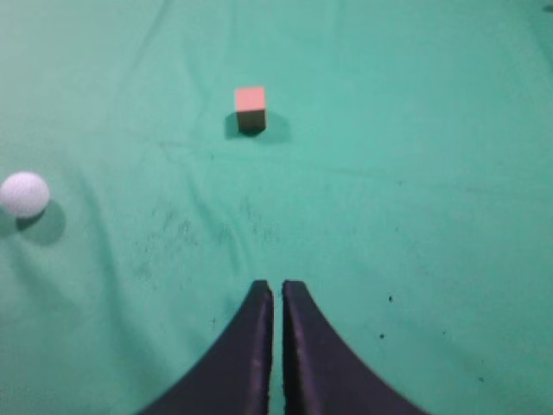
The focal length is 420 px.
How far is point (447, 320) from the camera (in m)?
0.340
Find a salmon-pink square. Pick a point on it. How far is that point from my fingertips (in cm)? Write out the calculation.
Where the fingertips would meet: pixel (274, 280), depth ≈ 12.1 cm
Salmon-pink square: pixel (251, 98), depth ≈ 44.2 cm
Forward = object depth − fingertip depth = 44.2 − 12.1 = 32.1 cm
Right of the fingertips ≈ -2.7 cm
Down from the fingertips ≈ -12.2 cm
Distance = √(forward² + right² + down²) = √(32.1² + (-2.7)² + (-12.2)²) = 34.4 cm
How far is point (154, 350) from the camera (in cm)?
33.4
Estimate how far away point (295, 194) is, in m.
0.411
